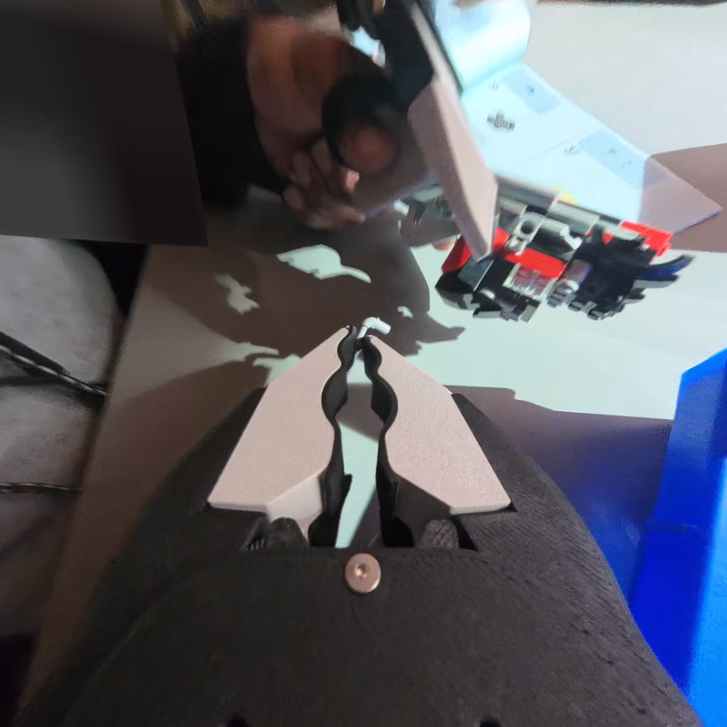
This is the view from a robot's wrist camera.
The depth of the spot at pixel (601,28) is 0.24m.
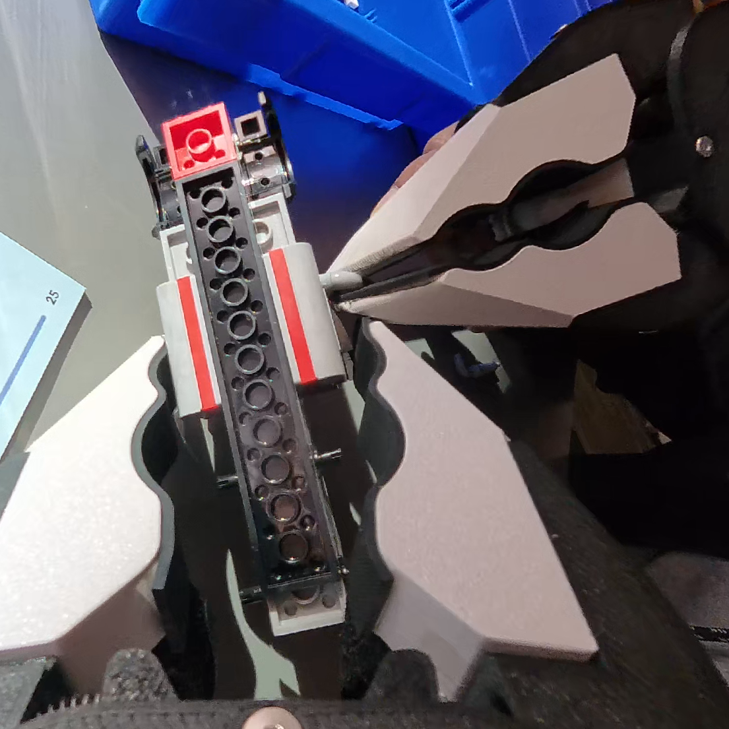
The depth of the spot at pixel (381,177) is 0.30m.
